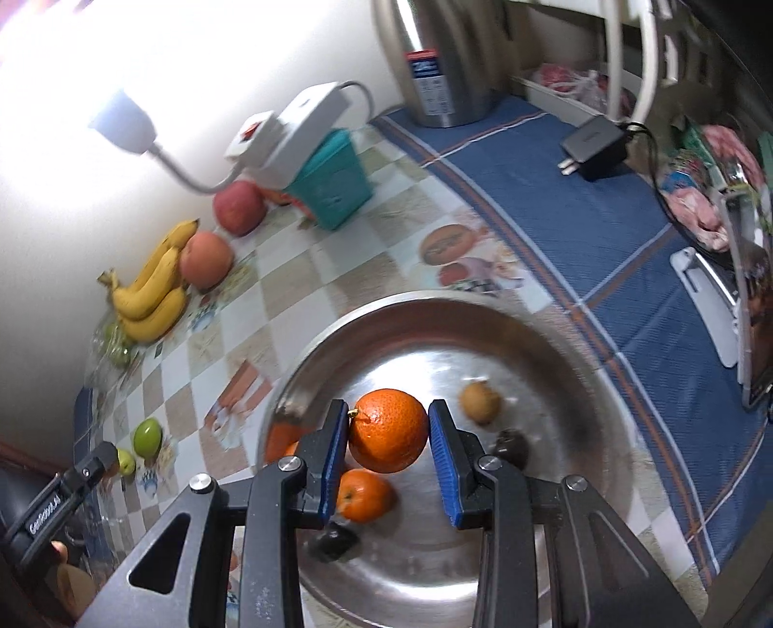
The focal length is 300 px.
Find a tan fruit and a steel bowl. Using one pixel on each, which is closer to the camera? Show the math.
Tan fruit: pixel (479, 401), depth ≈ 16.5 cm
Steel bowl: pixel (435, 300), depth ≈ 19.0 cm
Comparison: 16.5 < 19.0
Closer to the camera: tan fruit
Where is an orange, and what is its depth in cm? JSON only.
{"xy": [389, 440], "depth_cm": 10.7}
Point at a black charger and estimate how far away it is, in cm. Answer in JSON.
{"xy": [594, 145], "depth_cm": 18.4}
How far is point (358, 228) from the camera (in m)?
0.28
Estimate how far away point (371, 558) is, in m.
0.17
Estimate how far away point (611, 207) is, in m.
0.20
